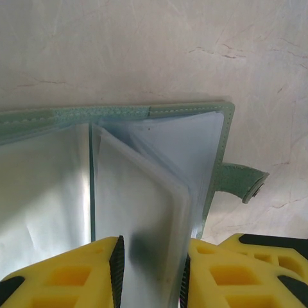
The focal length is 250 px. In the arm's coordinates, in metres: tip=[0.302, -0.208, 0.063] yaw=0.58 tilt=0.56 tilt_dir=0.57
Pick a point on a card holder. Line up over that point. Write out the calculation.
Card holder: pixel (107, 116)
Going straight down, the gripper lands at: (150, 250)
Gap right in the image ~ 0.007 m, after correcting for the viewing angle (in raw pixels, the point is left of the landing spot)
Gap up in the image ~ 0.037 m
Image right, in the arm's axes = (cos(yaw), sin(yaw)) = (cos(0.58), sin(0.58)) = (0.836, 0.548)
Image up, in the arm's axes = (-sin(yaw), cos(yaw)) = (-0.548, 0.836)
Move = gap right * image right + gap up * image up = 0.007 * (0.836, 0.548) + 0.037 * (-0.548, 0.836) = (-0.014, 0.035) m
Goal = tip + move = (0.302, -0.208) + (-0.014, 0.035) = (0.288, -0.173) m
Length of the move = sqrt((-0.014)**2 + 0.035**2) = 0.038 m
Lined up already (within 0.02 m)? 0.038 >= 0.02, so no
